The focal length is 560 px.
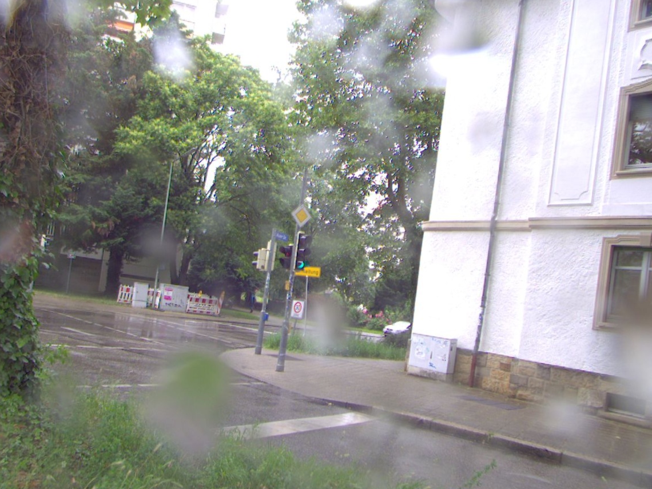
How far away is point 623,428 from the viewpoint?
10.4 meters

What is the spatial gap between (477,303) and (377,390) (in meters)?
3.92

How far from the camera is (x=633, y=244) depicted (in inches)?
456

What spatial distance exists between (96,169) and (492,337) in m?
27.3

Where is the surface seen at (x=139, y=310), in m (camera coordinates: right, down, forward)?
(-10.47, 3.52, 30.77)

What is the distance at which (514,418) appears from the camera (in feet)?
32.5

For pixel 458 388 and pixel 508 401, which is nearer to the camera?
pixel 508 401

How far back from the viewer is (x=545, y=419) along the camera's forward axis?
10269mm

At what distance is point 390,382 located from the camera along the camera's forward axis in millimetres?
12626

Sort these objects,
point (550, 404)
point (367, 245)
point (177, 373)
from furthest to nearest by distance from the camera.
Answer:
point (367, 245), point (550, 404), point (177, 373)

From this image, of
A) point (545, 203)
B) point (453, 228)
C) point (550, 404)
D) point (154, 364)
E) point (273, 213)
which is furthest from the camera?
point (273, 213)

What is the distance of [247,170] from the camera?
116 feet

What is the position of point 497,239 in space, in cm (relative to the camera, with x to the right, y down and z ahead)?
(406, -8, 1383)

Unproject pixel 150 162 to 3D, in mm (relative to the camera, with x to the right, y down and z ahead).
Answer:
(-10297, -4574, 32836)

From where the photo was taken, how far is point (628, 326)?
444 inches

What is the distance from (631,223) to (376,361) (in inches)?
328

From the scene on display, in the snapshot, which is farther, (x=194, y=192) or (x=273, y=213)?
(x=273, y=213)

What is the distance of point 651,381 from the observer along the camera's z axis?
1091 cm

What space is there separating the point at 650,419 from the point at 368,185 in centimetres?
1348

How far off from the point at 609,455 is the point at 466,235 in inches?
282

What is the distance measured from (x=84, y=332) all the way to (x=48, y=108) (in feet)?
39.5

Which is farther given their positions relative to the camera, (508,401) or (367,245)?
(367,245)

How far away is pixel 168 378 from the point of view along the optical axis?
9.57 m
